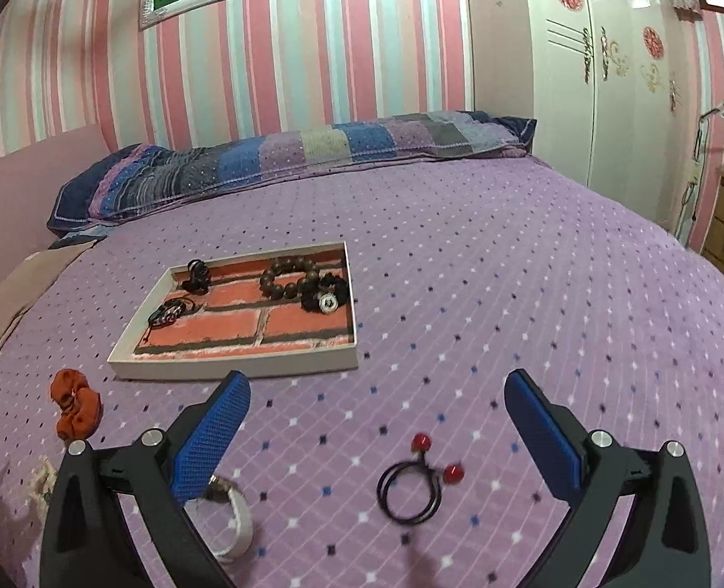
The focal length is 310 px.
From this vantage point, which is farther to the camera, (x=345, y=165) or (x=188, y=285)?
(x=345, y=165)

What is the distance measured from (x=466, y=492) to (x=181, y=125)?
6.441 feet

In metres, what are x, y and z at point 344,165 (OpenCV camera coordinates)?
(-0.065, -0.455, 1.037)

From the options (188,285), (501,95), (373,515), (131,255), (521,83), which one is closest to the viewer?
(373,515)

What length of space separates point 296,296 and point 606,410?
1.368 feet

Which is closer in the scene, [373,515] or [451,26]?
[373,515]

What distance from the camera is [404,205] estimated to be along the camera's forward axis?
0.691m

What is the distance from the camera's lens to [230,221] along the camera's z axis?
0.752 meters

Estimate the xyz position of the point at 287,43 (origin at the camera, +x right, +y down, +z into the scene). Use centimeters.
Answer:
(-41.5, -132.4, 122.0)

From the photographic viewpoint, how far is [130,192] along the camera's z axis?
97.2cm

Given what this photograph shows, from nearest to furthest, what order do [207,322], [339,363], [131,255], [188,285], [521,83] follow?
[339,363] < [207,322] < [188,285] < [131,255] < [521,83]

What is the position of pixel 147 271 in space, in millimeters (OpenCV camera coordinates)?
(-484, -47, 577)

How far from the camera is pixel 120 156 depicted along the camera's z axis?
116.6 cm

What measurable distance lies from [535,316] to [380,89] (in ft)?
5.207

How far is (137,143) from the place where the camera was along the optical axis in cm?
134.5

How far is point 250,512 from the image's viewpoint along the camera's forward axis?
19.3 cm

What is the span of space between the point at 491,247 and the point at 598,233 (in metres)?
0.290

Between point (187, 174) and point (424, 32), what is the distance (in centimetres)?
145.1

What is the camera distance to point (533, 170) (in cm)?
95.5

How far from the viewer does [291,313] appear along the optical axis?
0.411 m

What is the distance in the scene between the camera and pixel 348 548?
0.550 feet

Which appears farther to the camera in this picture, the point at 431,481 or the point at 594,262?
the point at 594,262

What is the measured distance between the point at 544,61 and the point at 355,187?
1061mm
